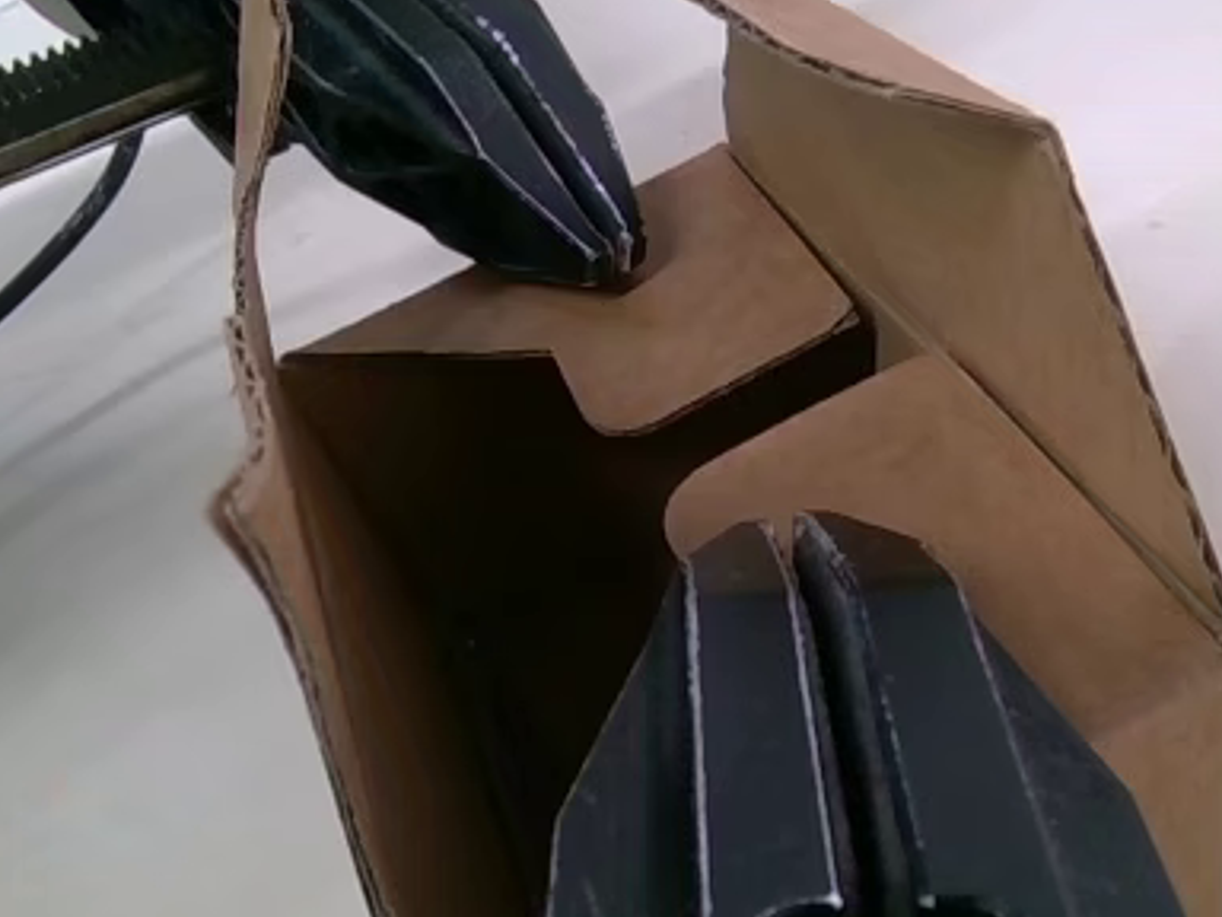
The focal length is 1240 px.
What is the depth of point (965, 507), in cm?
10.9
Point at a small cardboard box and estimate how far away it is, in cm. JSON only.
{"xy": [873, 329], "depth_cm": 13.4}
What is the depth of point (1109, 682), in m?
0.095
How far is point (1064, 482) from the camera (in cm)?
10.8
